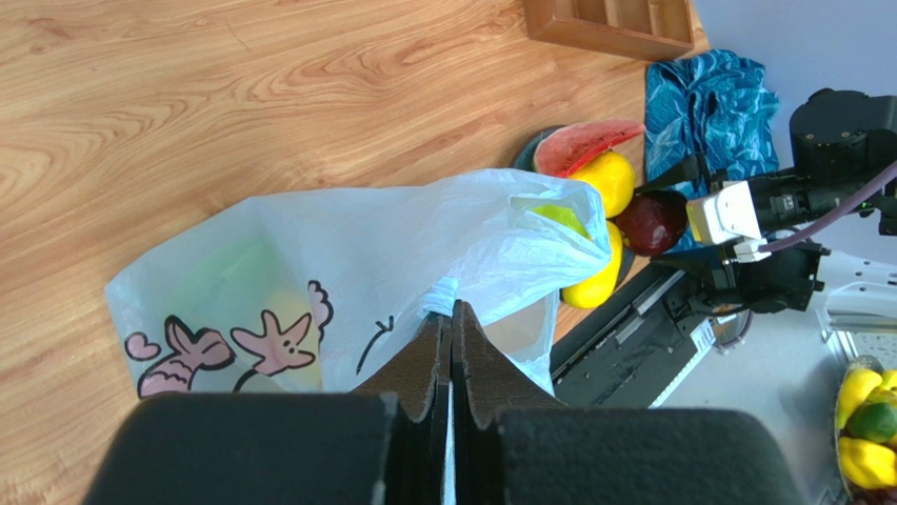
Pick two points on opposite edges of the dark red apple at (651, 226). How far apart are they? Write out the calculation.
True size ≈ 7.1 cm
Edges: (651, 192), (651, 255)
Size in the image = 255 - 192 = 63 px
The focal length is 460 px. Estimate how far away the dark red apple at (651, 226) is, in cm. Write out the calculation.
Distance from the camera = focal length · true size / size in the image = 460 · 7.1 / 63 = 51.8 cm
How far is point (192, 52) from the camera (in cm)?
38.0
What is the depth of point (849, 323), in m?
0.82
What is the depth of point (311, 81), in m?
0.43
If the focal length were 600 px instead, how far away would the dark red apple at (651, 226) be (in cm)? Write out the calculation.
Distance from the camera = focal length · true size / size in the image = 600 · 7.1 / 63 = 67.6 cm
